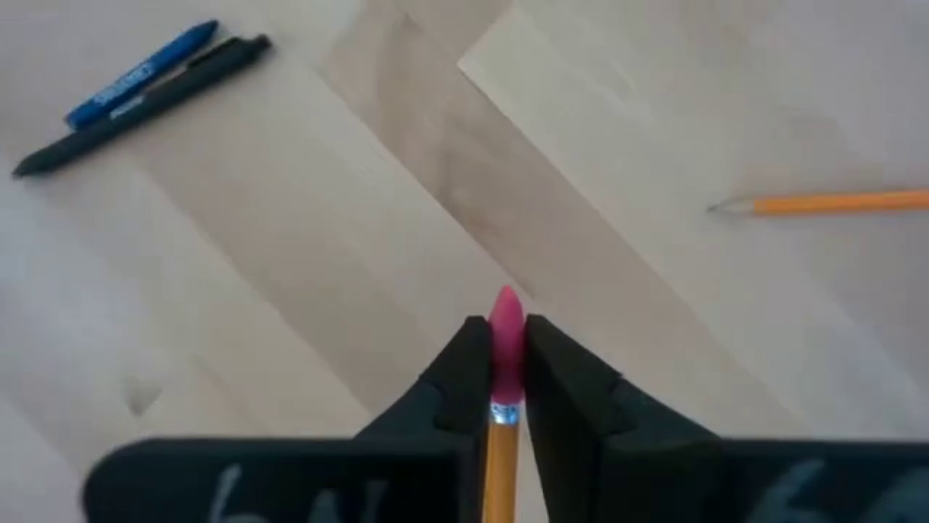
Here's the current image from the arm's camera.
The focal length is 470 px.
- Viewing this photo the right way up, on which side of the pencil located at x=902, y=201 does the black pen located at x=237, y=53 appear: left or right?
A. right
B. left
- B
- Which is horizontally closer to the image's right edge, the pencil located at x=902, y=201 or the black pen located at x=237, y=53?
A. the pencil
B. the black pen
- A
